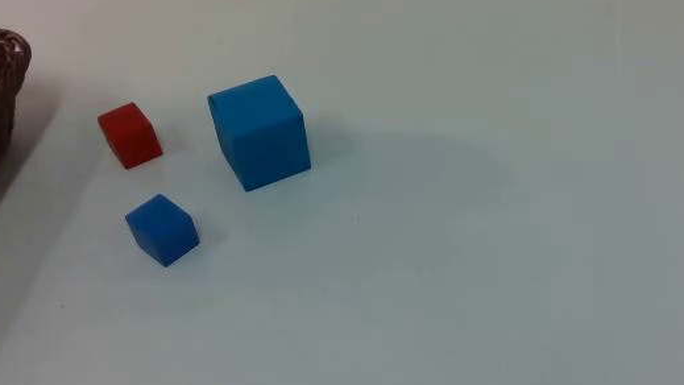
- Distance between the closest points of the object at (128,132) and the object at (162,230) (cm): 7 centimetres
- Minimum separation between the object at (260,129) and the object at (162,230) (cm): 5 centimetres
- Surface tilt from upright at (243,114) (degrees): 89°
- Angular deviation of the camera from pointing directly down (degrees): 46°
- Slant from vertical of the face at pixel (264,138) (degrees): 3°
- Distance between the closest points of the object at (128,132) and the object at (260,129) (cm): 5 centimetres
